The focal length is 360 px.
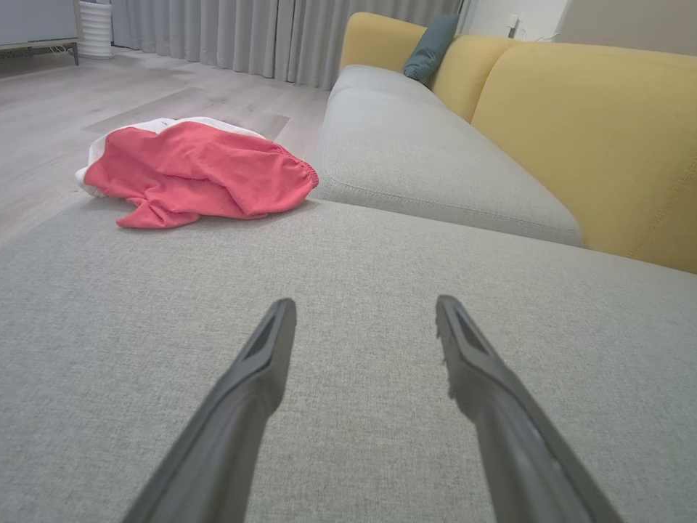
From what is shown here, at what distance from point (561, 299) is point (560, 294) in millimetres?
11

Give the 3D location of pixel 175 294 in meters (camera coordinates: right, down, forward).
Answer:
(-0.125, 0.024, 0.259)

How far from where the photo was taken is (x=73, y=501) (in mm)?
150

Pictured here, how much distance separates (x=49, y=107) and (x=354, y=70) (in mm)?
1574

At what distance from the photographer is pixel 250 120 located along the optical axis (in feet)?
6.836

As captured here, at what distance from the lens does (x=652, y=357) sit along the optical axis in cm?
28.1

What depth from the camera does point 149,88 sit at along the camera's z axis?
2.267 metres

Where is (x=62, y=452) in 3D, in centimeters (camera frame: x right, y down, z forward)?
(-13.7, 9.1, 16.4)

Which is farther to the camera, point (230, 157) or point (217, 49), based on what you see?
point (217, 49)

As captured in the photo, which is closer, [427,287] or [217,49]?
[427,287]

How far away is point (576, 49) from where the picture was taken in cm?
96.8

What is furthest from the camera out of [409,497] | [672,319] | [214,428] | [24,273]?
[672,319]

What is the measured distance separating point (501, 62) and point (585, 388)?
1.463m

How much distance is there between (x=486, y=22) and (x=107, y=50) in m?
2.811

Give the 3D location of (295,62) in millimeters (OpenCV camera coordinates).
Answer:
(-501, -1881, 3419)

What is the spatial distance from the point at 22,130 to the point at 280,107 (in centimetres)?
150.7

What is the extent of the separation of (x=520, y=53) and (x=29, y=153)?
1.743 m

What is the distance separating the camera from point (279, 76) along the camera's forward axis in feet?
11.436

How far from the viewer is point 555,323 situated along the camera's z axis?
29.6 cm

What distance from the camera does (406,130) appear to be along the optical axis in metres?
0.899

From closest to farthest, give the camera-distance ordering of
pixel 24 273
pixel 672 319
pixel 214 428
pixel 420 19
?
pixel 214 428
pixel 24 273
pixel 672 319
pixel 420 19

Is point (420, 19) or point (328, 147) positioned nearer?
point (328, 147)

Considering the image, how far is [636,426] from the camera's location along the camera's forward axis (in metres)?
0.222
